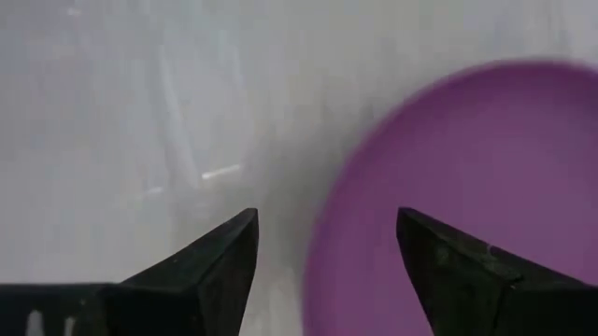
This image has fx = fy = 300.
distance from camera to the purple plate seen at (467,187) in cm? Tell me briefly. 15.6 centimetres.
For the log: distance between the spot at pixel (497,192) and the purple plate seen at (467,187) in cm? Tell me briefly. 1.7 centimetres
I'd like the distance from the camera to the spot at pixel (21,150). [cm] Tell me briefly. Close to 13.5 centimetres.
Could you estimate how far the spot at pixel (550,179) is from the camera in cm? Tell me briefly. Somewhere near 15.6 centimetres.
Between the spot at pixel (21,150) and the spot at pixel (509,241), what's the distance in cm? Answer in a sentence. It's about 24.4 centimetres.
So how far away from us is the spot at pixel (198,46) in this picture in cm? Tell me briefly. Close to 14.3 centimetres.
